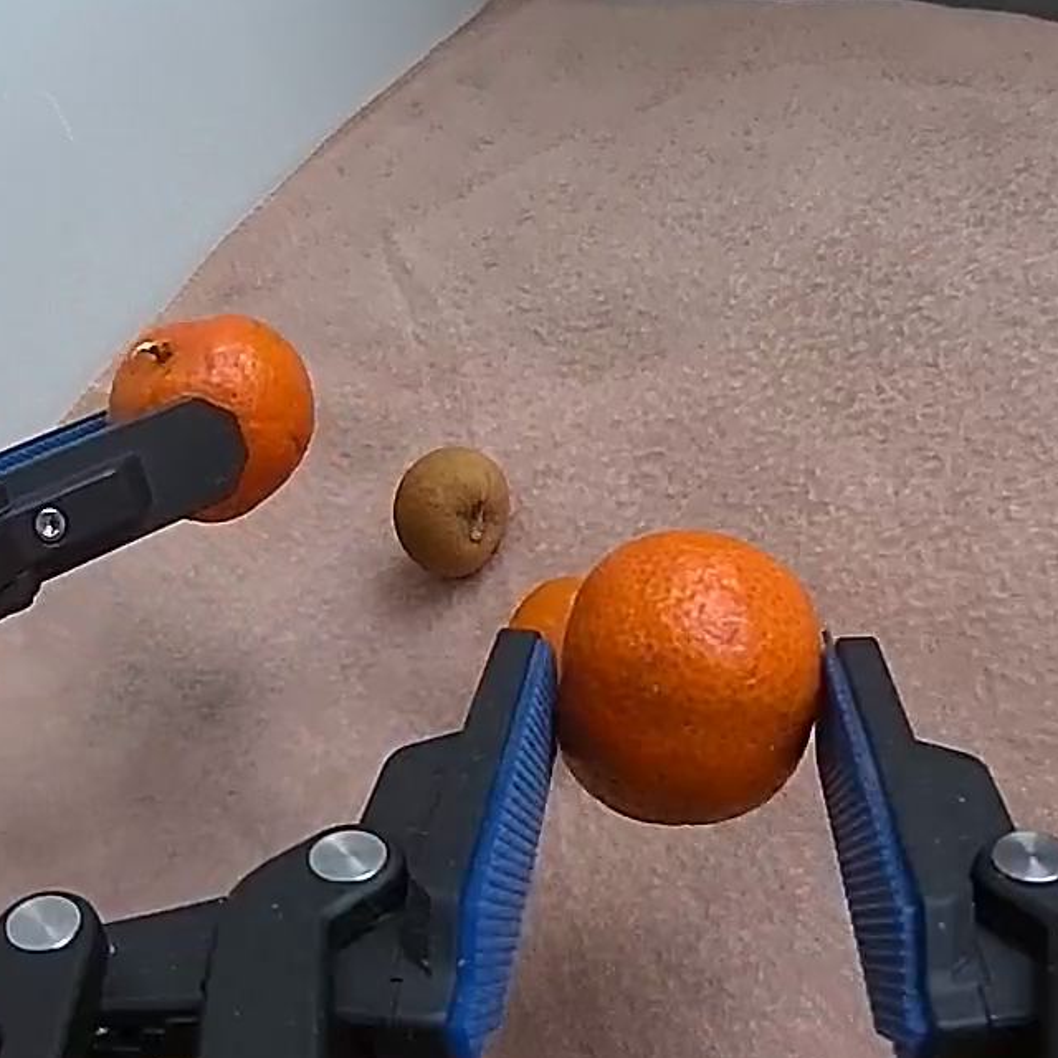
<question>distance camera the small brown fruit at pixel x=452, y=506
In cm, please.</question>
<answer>20.7</answer>
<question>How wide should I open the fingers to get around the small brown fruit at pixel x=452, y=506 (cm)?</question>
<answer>2.5</answer>
